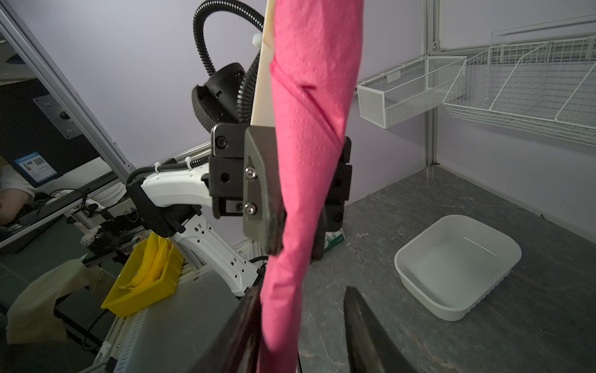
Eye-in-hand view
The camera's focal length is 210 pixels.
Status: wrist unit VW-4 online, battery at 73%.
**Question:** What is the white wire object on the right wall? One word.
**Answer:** Basket

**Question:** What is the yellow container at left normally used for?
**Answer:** It is normally used for holding or storing small items.

**Question:** Range to the spot at (478, 268)?
**Answer:** Approximately 49.6 cm

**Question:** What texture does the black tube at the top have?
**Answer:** Ridged, corrugated rings

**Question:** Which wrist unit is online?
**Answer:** The wrist unit online is VW-4.

**Question:** Who's closer to the camera, the white tub at (458, 268) or the spot at (293, 305)?
**Answer:** The spot at (293, 305)

